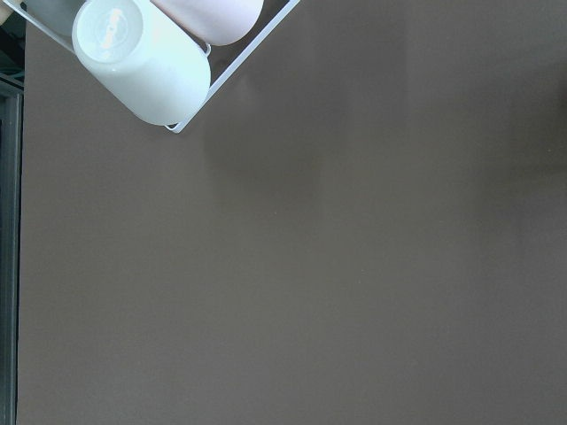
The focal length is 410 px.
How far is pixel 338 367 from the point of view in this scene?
1.297 ft

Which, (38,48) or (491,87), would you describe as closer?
(491,87)

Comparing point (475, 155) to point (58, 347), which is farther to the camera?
point (58, 347)

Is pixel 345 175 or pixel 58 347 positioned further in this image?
pixel 58 347

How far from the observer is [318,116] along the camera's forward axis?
1.318ft

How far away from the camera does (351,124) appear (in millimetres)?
398

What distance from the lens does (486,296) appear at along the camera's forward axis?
0.383 meters

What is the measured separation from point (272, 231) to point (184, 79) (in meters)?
0.169

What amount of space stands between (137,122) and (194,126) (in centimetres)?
6.0

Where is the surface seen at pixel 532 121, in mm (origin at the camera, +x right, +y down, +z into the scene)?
(230, -87, 381)

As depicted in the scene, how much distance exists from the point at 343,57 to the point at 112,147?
24.9 centimetres

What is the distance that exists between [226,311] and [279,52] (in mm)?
261

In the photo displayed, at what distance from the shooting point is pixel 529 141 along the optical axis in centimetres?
38.1

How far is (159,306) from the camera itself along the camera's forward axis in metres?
0.415

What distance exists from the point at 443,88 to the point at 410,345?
9.64 inches

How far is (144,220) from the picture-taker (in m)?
0.418

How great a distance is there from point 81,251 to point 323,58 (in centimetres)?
31.3

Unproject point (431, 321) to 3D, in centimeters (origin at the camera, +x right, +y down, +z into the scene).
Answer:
(13.9, 10.1, 38.7)

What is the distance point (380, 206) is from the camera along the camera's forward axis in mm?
394

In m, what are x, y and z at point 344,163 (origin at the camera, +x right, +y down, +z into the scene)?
(0.058, -0.050, 0.398)

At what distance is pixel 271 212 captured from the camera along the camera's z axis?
40.5cm
